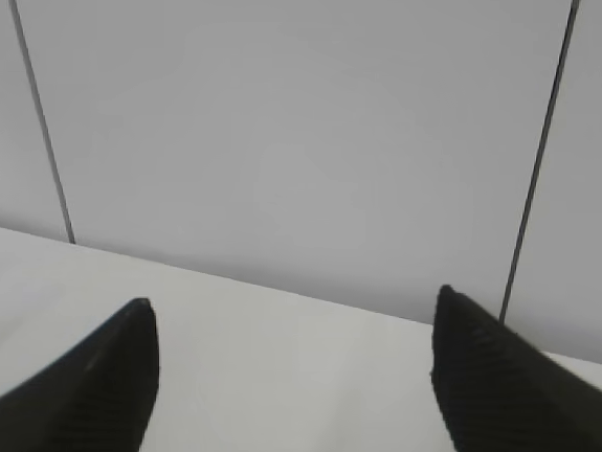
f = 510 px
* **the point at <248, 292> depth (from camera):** 44 cm
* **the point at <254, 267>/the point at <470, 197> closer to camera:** the point at <470, 197>
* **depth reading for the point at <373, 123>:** 35 cm
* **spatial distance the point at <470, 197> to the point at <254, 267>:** 20 cm
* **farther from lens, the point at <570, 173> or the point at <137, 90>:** the point at <137, 90>
